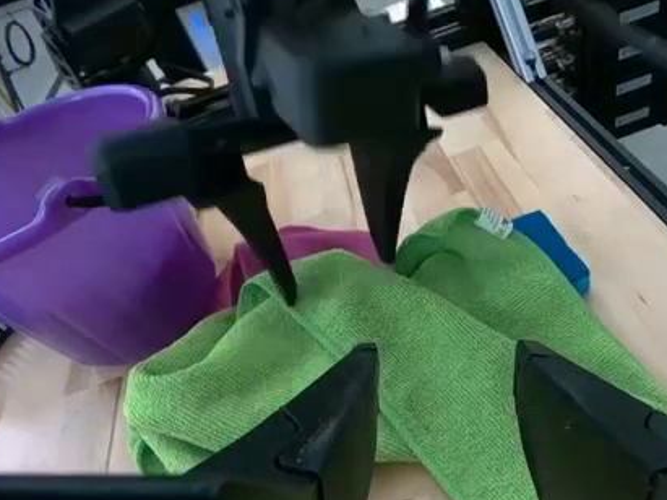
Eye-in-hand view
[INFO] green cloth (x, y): [396, 364]
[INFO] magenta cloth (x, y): [302, 237]
